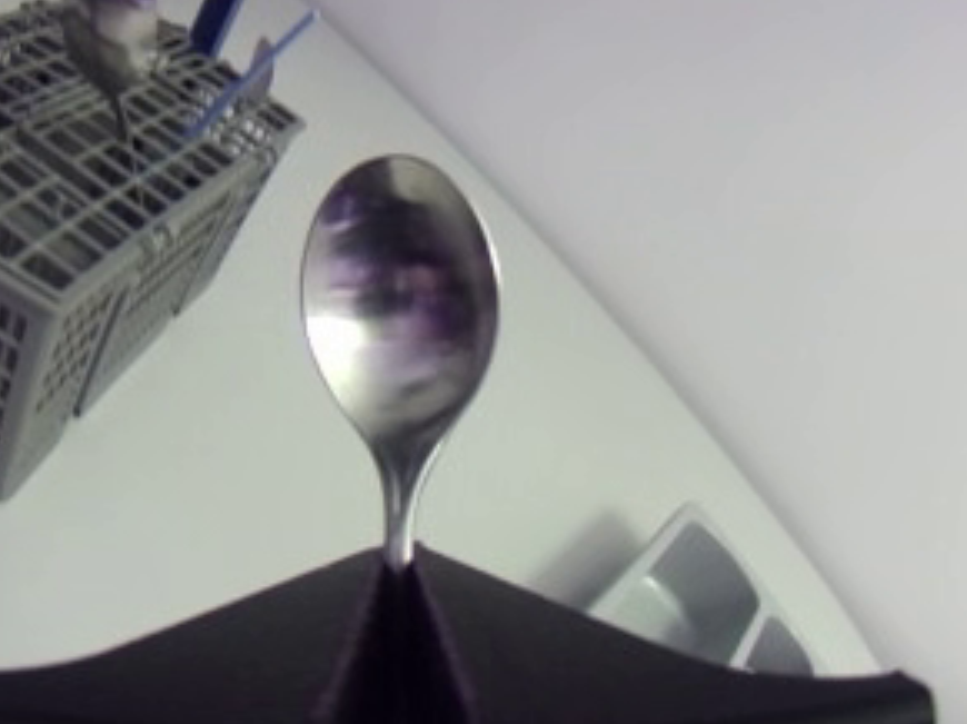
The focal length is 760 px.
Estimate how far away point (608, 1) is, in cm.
70.6
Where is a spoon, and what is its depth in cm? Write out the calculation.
Location: (395, 248)
Opposite edges: (329, 385), (496, 325)
Span in the image = sqrt((496 - 329)^2 + (385 - 325)^2) = 177 px
True span: about 2.4 cm
Depth = focal length * true span / span in the image = 760 * 2.4 / 177 = 10.3 cm
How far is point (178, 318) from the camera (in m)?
0.41
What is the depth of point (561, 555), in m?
0.46
